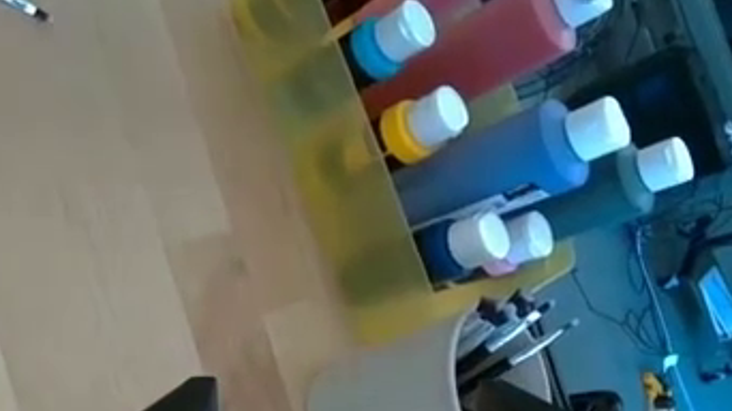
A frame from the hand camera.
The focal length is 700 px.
Prompt: If the tall pink bottle at <510, 37> were pushed a little toward the left edge of the frame, would it get farther from the centre?
Response: No

Prompt: Suppose the image is mirrored so that its top and bottom trade places. Is the tall pink bottle at <510, 37> then on the right or left side?
Response: Right

